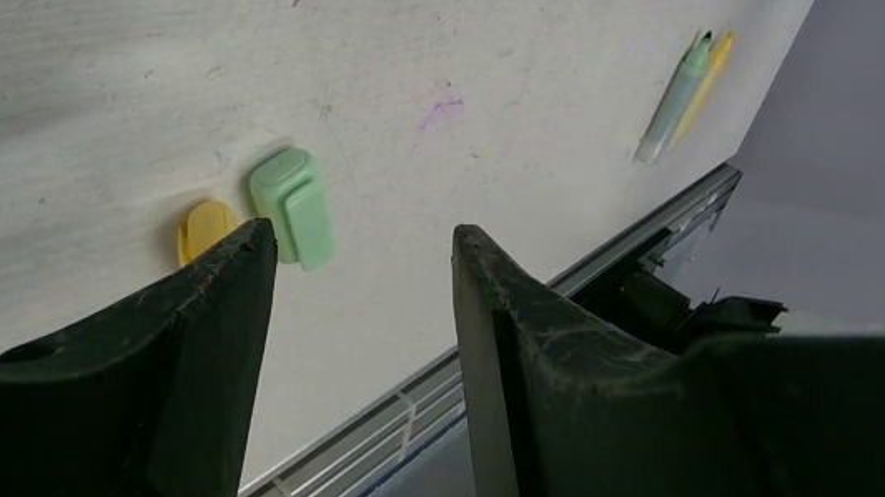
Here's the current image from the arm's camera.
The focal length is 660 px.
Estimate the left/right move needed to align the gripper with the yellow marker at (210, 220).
left 4.8 centimetres
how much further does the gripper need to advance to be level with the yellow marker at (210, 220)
3.0 centimetres
